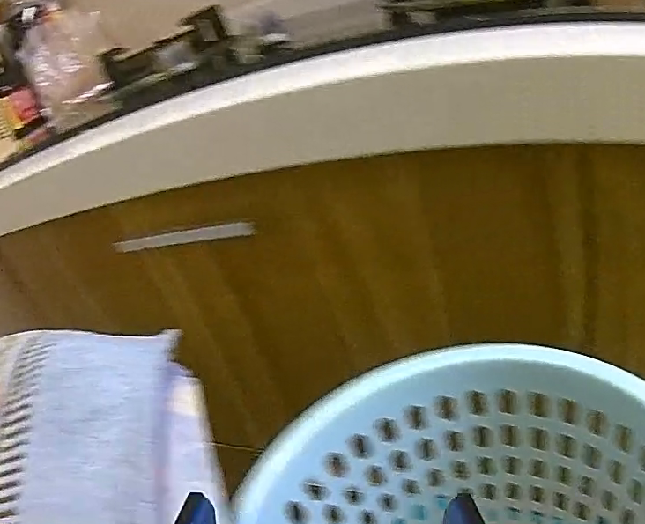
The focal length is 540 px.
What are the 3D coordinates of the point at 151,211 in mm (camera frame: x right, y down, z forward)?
(-139, -45, 430)

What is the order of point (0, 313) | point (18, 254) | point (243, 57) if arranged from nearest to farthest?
point (243, 57)
point (18, 254)
point (0, 313)

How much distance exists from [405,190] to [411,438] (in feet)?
0.533

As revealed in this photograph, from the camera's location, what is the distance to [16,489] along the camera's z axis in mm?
258

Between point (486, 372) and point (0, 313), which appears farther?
point (0, 313)

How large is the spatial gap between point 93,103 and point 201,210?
401 mm

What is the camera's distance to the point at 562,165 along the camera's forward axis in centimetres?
28.9

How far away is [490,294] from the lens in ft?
1.190

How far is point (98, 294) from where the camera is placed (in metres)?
0.532

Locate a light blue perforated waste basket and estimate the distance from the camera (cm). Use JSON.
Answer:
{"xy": [582, 441], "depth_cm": 29.9}

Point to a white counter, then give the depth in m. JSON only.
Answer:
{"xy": [423, 88], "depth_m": 0.283}

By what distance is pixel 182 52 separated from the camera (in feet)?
1.602

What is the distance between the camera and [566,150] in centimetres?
28.3

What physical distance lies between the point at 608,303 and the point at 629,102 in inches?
5.73

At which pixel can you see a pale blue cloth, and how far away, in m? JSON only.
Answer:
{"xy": [89, 423], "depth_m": 0.285}

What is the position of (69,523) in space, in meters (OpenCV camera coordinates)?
(-0.130, 0.125, 0.228)

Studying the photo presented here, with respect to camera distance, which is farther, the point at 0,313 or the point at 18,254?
the point at 0,313

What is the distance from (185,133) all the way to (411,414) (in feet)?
0.794

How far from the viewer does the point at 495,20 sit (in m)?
0.324

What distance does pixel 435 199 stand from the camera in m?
0.336
